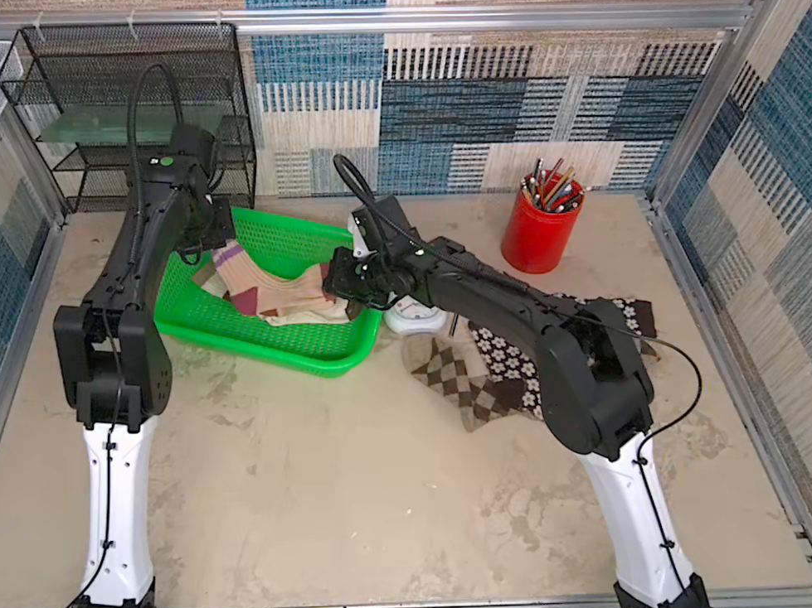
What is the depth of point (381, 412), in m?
0.95
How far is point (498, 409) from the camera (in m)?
0.94
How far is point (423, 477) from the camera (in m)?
0.89
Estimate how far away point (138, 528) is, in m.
0.67
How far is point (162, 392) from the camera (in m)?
0.66
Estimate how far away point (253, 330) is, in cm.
104.7
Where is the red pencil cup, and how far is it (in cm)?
(538, 223), 101.0 cm
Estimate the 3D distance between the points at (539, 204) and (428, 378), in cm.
35.0
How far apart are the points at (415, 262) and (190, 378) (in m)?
0.45
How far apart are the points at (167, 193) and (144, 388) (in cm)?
22.4
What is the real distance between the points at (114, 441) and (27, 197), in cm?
70.5
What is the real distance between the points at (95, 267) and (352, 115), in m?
0.54
